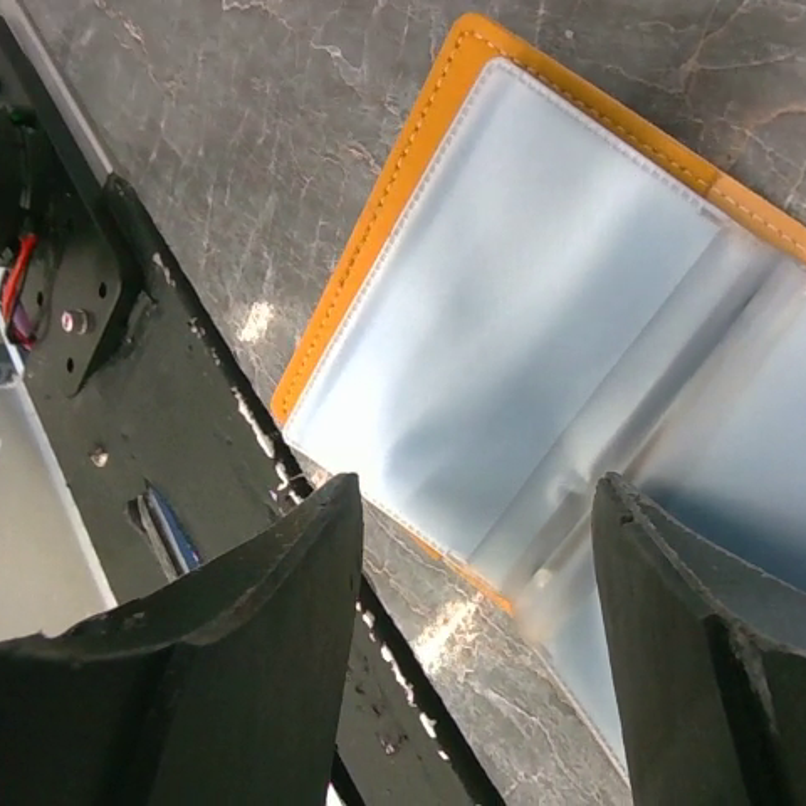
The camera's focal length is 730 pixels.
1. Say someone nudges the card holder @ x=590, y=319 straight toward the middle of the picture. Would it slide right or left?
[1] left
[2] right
[1]
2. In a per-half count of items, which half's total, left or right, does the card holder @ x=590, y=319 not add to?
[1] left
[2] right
[1]
